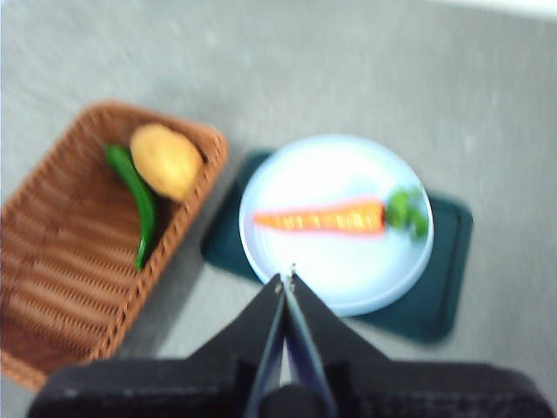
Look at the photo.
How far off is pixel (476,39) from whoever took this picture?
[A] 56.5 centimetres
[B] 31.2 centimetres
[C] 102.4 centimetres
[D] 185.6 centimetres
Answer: [A] 56.5 centimetres
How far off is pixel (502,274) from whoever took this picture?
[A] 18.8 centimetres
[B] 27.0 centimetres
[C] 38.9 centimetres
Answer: [C] 38.9 centimetres
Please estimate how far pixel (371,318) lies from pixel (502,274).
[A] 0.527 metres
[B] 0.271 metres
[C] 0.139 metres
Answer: [C] 0.139 metres
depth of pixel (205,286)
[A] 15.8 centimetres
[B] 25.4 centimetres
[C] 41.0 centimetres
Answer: [C] 41.0 centimetres
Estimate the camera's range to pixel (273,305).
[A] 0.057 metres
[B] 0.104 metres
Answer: [B] 0.104 metres
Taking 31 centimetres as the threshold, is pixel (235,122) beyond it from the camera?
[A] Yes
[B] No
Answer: [A] Yes
